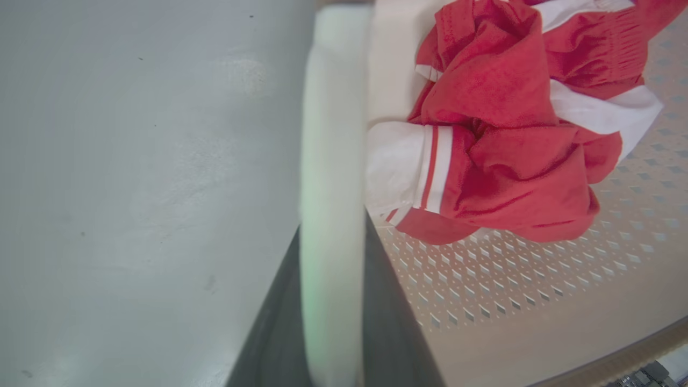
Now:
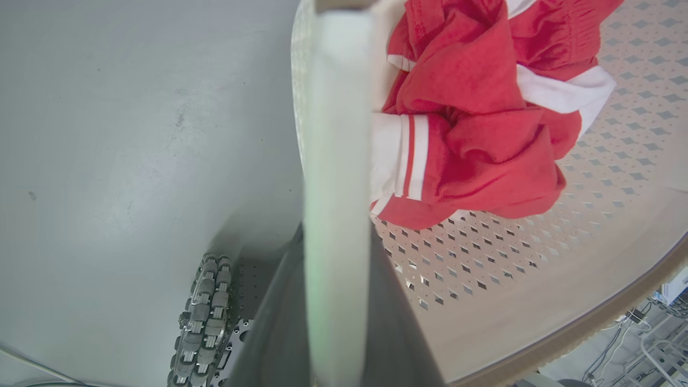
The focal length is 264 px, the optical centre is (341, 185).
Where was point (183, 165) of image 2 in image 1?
[220, 324]
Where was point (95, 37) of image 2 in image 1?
[72, 184]
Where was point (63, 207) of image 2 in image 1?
[79, 373]
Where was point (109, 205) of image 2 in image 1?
[132, 369]
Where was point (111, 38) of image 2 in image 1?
[95, 184]
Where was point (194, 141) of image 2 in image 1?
[232, 297]
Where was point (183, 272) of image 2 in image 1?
out of view
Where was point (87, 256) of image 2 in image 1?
out of view
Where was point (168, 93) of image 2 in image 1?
[190, 249]
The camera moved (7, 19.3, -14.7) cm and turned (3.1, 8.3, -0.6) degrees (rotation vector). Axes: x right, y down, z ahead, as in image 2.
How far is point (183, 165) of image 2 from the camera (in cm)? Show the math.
In image 1: (220, 324)
Lens distortion: small
With the camera's turn undone = (220, 324) rotated by (-3.1, -8.3, 0.6) degrees = (163, 354)
Disparity in y = 354 − 165 = 189 px
Pixels from centre = 354 − 185 = 169 px
Depth = (focal length × move down − pixels from centre × move ahead) ÷ disparity = (264 × 19.3 − 169 × (-14.7)) ÷ 189 = (5095.2 − (-2484.3)) ÷ 189 = 7579.5 ÷ 189 = 40.1 cm
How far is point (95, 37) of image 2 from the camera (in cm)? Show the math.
In image 1: (72, 184)
Lens distortion: too large to triangulate
Depth by eye ≈ 31.4 cm
